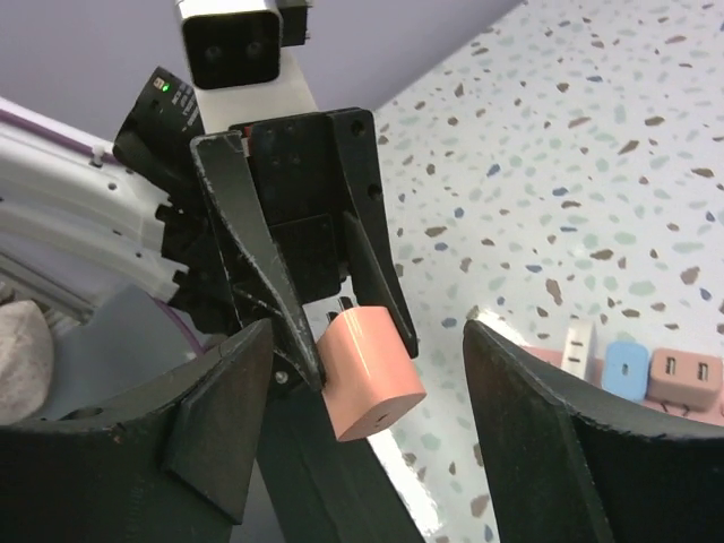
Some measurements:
A gripper sweeps horizontally across the image from the right edge to the left edge. Which does it pass first, the blue block at (625, 378) or the small pink-orange block at (373, 387)? the blue block
Trimming the picture from its right side, which would disappear sooner: the blue block at (625, 378) or the small pink-orange block at (373, 387)? the blue block
